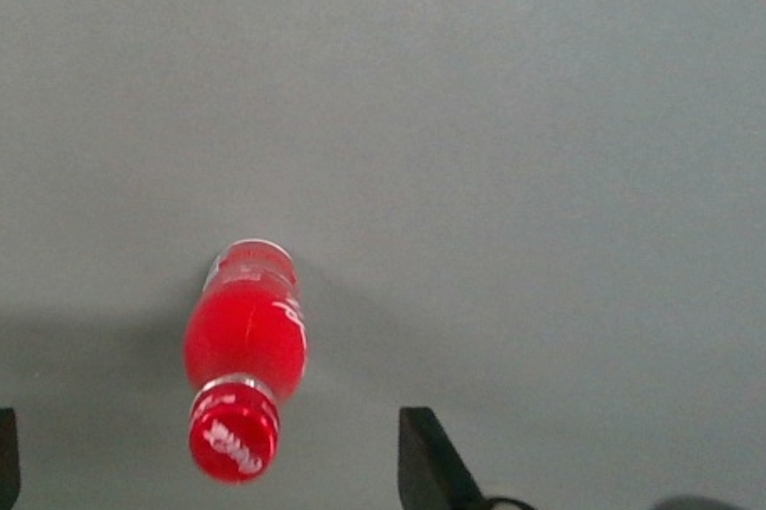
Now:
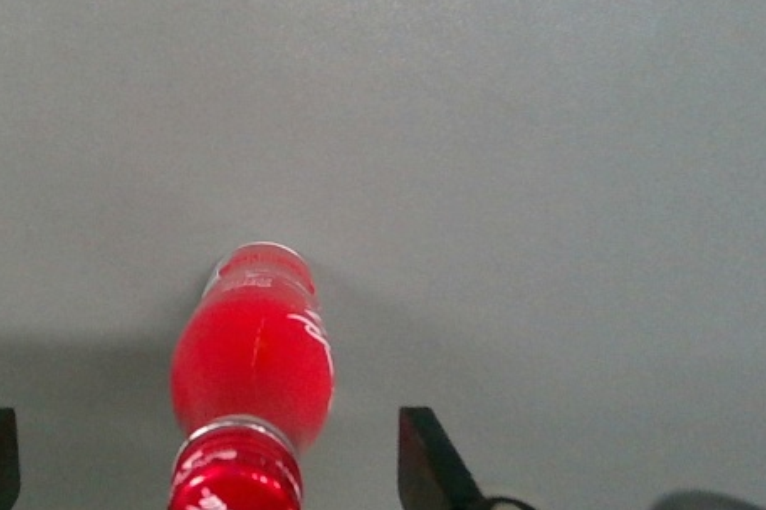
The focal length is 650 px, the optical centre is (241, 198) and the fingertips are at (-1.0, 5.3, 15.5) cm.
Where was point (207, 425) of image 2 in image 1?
[214, 379]
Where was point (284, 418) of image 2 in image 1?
[269, 377]
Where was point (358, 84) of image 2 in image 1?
[336, 110]
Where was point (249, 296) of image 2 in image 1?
[243, 288]
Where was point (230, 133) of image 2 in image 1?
[228, 148]
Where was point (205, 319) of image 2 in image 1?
[210, 304]
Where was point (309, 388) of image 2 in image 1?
[288, 357]
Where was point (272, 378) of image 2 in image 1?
[261, 349]
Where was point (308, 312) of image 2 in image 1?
[288, 301]
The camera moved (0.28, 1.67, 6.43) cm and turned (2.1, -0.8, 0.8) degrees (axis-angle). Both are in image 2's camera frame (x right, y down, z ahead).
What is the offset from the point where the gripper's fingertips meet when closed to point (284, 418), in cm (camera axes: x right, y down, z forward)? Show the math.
Same point in image 1: (269, 377)
Lens distortion: small
With the camera's turn undone = (269, 377) rotated by (-2.1, 0.8, -0.8) degrees = (281, 403)
Disparity in y = 403 - 418 = -15 px
Pixels from centre = 403 - 198 = 205 px
Depth = (focal length * move down - pixels from centre * move ahead) / disparity = (650 * 1.67 - 205 * 6.43) / (-15) = (1085.5 - 1318.15) / (-15) = -232.65 / (-15) = 15.5 cm
Right of the camera = (x - centre x) * depth / focal length = (284 - 241) * 15.5 / 650 = 1.0 cm
Down from the camera = (y - centre y) * depth / focal length = (418 - 198) * 15.5 / 650 = 5.2 cm
Offset = (right, down, depth) - fingertips = (1.0, 5.2, 15.5) - (-1.0, 5.3, 15.5) = (2.0, -0.1, 0.0) cm
Would the fingertips close on that exact spot? yes
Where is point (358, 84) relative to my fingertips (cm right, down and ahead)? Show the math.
Same point in image 1: (336, 110)
Lens distortion: small
With the camera's turn undone = (336, 110) rotated by (-2.1, 0.8, -0.8) degrees = (344, 133)
Disparity in y = 133 - 84 = 49 px
Pixels from centre = 133 - 198 = -65 px
Depth = (focal length * move down - pixels from centre * move ahead) / disparity = (650 * 1.67 - (-65) * 6.43) / 49 = (1085.5 - (-417.95)) / 49 = 1503.45 / 49 = 30.7 cm
Right of the camera = (x - centre x) * depth / focal length = (358 - 241) * 30.7 / 650 = 5.5 cm
Down from the camera = (y - centre y) * depth / focal length = (84 - 198) * 30.7 / 650 = -5.4 cm
Offset = (right, down, depth) - fingertips = (5.5, -5.4, 30.7) - (-1.0, 5.3, 15.5) = (6.5, -10.7, 15.2) cm
Would the fingertips close on that exact spot? no
